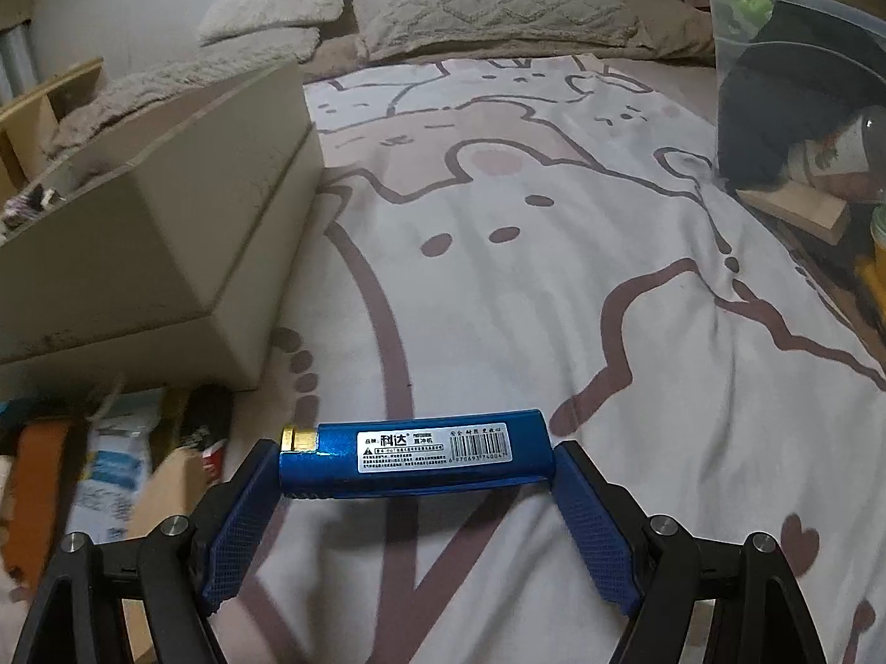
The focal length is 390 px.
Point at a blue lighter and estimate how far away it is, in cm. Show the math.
Pixel: (484, 449)
Opposite edges: (413, 419), (418, 493)
Size in the image = √((418 − 413)² + (493 − 419)²) = 74 px
Real size ≈ 2.2 cm
Distance from the camera = focal length × real size ÷ size in the image = 390 × 2.2 ÷ 74 = 11.6 cm
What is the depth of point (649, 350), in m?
0.149
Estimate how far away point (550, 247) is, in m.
0.208
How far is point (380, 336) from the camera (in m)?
0.183
